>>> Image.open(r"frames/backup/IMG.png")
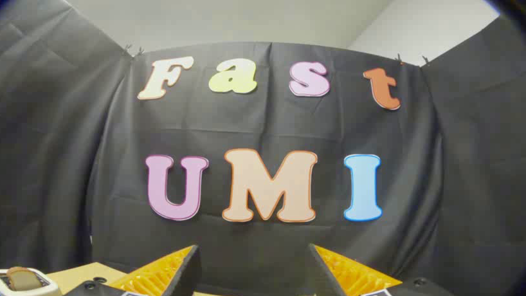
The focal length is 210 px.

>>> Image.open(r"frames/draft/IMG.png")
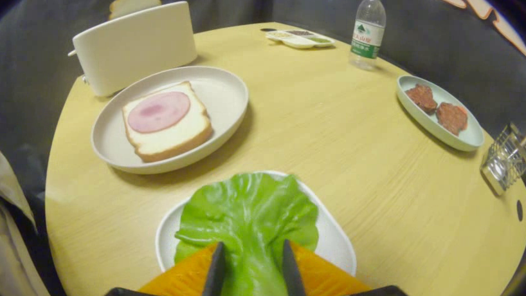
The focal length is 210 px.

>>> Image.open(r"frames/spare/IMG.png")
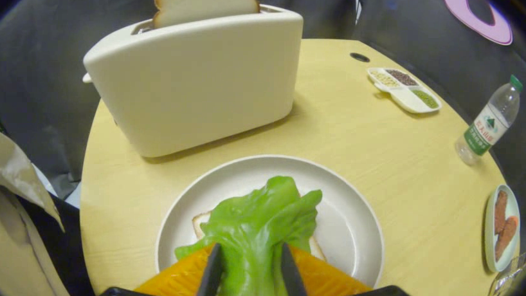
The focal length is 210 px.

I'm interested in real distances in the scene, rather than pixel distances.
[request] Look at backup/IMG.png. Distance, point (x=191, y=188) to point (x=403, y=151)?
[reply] 85.3 cm
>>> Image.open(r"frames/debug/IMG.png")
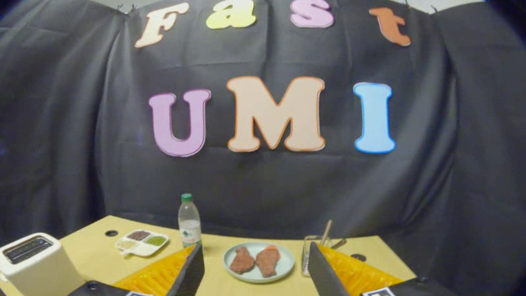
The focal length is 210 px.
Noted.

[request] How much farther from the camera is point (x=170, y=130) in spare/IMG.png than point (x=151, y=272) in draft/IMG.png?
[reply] 8.1 cm
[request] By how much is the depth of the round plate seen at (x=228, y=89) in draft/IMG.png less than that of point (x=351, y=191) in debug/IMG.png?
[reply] 42.0 cm
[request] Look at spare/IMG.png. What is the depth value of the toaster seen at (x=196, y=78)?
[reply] 17.0 cm
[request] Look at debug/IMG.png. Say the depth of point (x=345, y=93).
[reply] 66.1 cm
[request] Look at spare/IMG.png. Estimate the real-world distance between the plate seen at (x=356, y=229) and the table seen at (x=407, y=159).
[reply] 15.7 cm
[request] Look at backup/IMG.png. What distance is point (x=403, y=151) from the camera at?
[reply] 72.4 cm
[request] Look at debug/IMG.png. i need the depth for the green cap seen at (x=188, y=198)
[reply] 52.9 cm
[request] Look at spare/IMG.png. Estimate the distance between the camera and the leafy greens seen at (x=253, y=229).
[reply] 13.1 cm
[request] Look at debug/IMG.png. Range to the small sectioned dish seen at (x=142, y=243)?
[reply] 52.0 cm
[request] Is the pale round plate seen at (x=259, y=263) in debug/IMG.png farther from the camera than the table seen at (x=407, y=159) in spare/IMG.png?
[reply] yes
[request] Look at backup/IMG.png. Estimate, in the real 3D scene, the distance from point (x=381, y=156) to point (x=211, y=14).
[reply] 196.3 cm
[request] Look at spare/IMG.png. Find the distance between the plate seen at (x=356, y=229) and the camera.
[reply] 17.3 cm
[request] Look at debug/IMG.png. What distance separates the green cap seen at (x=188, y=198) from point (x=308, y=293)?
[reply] 42.3 cm
